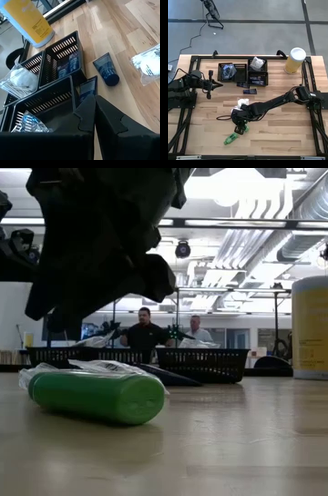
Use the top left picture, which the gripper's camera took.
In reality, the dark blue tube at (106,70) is 3.1 cm wide.
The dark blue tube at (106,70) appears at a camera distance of 29.8 cm.
